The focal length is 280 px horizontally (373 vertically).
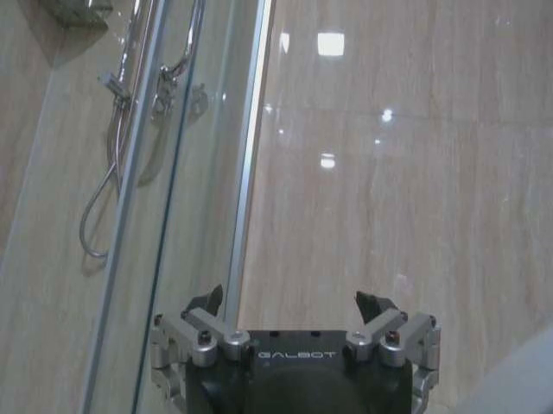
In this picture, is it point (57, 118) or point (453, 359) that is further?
point (57, 118)

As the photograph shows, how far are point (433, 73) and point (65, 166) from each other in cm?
124.8

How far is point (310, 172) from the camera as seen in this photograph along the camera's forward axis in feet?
2.772

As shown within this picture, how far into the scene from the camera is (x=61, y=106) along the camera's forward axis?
103.9cm

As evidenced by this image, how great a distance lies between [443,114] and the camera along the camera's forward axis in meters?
0.819

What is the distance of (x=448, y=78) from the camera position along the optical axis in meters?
0.834

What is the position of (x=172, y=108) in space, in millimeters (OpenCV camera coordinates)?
(-176, -134, 463)

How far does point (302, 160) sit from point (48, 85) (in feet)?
3.287

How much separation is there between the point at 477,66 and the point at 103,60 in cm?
129.7

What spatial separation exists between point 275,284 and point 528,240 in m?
0.671

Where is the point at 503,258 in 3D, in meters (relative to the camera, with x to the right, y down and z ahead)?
(0.585, 0.083, 0.715)

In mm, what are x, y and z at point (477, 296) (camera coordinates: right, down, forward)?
(508, 154, 703)

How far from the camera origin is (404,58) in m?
0.868

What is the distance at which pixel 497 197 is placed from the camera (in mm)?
750

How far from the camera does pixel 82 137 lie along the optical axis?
99.1 centimetres

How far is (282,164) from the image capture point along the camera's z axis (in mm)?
865

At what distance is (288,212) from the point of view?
32.50 inches

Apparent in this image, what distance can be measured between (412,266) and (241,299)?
46.8cm

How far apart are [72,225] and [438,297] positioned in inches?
44.43

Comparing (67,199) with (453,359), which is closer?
(453,359)
